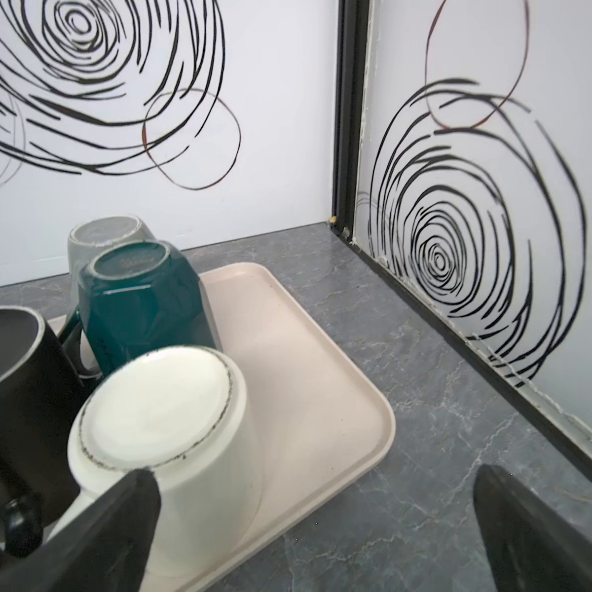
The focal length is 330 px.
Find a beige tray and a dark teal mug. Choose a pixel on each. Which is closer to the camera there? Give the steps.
Beige tray: at (323, 416), depth ≈ 24.8 cm
Dark teal mug: at (142, 309), depth ≈ 19.2 cm
Depths: 19.2 < 24.8
Answer: dark teal mug
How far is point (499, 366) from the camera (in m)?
0.34
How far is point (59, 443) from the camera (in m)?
0.18
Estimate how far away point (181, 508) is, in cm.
14.3
